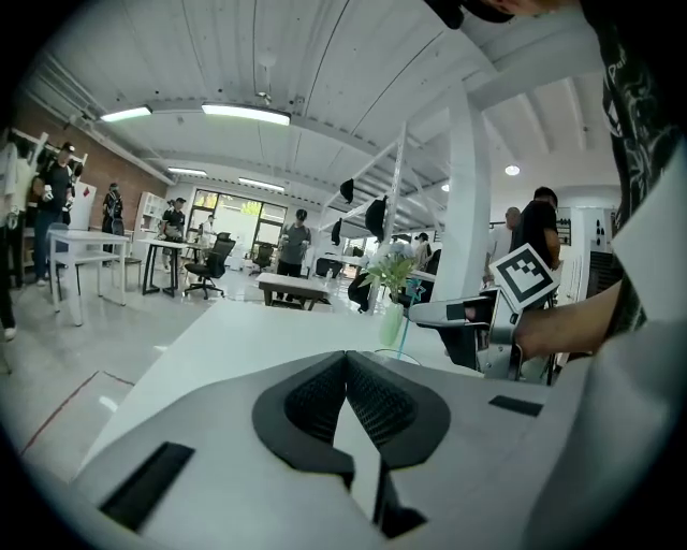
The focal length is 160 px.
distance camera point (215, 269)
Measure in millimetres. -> About 2323 millimetres from the camera.
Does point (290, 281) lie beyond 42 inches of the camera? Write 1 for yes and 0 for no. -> 1
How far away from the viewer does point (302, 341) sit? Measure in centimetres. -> Roughly 40 centimetres from the viewpoint.
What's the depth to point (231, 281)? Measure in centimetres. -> Close to 357 centimetres.
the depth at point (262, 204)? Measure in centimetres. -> About 441 centimetres from the camera.
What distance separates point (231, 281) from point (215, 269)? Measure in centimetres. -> Just about 142 centimetres.
